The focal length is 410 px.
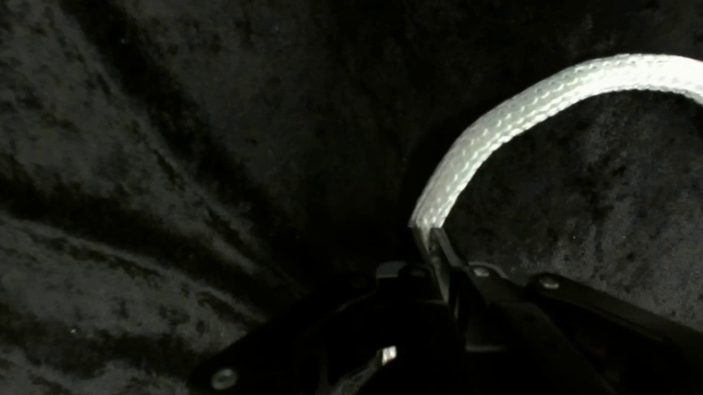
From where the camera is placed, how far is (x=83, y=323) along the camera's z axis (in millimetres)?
170

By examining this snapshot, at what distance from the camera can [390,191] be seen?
6.77 inches

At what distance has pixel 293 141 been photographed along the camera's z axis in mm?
163

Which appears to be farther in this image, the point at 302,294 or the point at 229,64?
the point at 302,294

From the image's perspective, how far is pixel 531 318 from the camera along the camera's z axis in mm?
98

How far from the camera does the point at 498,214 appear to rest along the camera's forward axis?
179 mm

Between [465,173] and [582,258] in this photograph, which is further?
[582,258]

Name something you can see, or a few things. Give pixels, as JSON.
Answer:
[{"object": "rope", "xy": [509, 118]}]

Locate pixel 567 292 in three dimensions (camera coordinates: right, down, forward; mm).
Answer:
(61, 27, 116)

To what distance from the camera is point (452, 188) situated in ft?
0.532

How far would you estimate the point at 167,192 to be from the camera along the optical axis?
0.532ft

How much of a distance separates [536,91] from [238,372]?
14.5 centimetres

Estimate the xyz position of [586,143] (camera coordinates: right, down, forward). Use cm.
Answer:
(10.0, -2.3, 17.5)

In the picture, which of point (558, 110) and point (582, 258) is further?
point (582, 258)

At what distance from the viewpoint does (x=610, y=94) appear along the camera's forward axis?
17.1 cm

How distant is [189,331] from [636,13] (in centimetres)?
22.7

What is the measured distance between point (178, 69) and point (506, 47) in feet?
0.414

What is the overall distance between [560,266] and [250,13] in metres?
0.170
